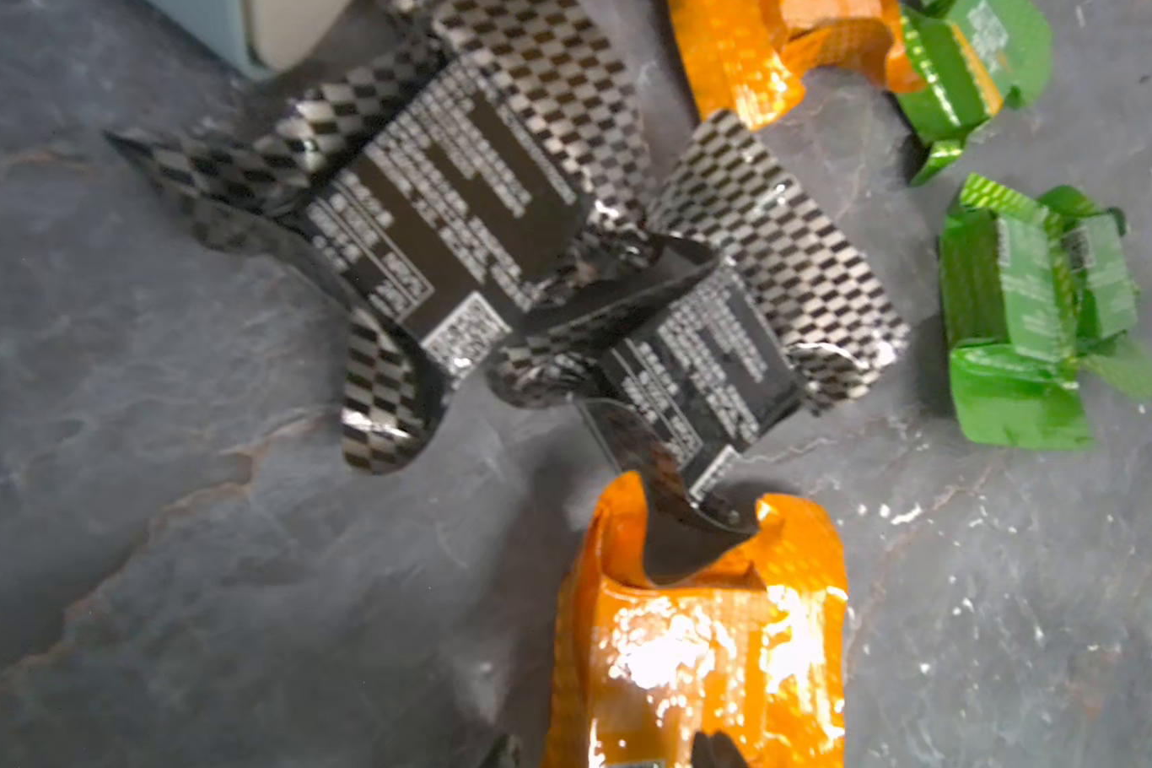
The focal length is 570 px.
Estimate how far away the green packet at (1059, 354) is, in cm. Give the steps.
True size ≈ 8.5 cm
Edges: (1044, 194), (1069, 449)
Size in the image = √((1069 - 1044)² + (449 - 194)²) = 256 px
Distance = focal length × true size / size in the image = 570 × 8.5 / 256 = 18.9 cm
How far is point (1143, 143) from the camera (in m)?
0.274
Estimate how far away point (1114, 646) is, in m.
0.222
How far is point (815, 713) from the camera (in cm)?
12.3
